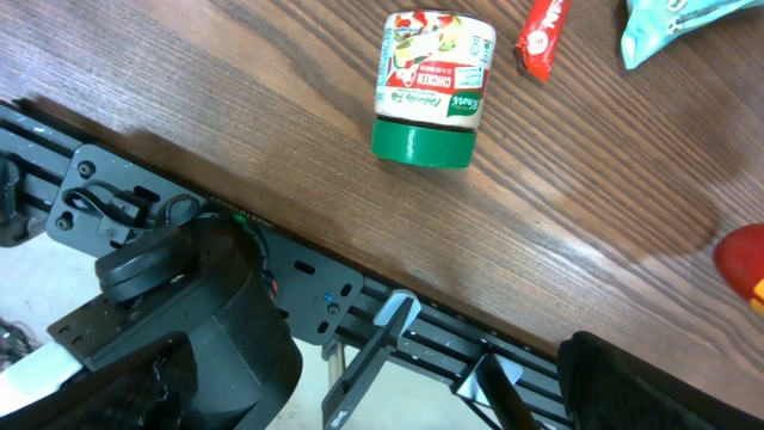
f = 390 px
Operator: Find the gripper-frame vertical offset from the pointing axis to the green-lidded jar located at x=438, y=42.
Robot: up: 0.065 metres
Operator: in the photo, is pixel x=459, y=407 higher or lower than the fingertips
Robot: lower
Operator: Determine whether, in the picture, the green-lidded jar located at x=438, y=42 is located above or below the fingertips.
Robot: above
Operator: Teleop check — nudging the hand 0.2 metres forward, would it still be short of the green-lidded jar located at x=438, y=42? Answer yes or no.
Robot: no
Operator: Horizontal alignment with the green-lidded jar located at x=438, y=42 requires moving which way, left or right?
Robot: right
